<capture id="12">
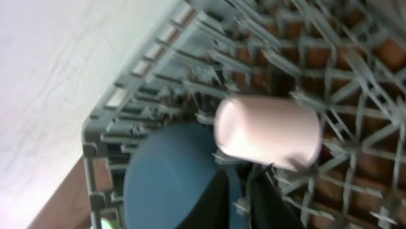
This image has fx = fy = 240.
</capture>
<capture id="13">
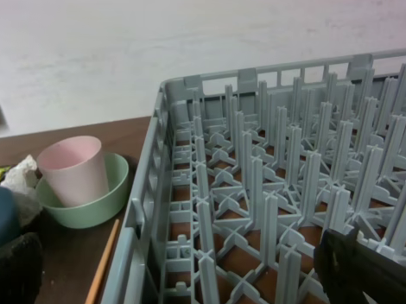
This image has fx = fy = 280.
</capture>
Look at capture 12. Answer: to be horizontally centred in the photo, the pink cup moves left.
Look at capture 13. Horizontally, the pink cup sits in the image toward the left.
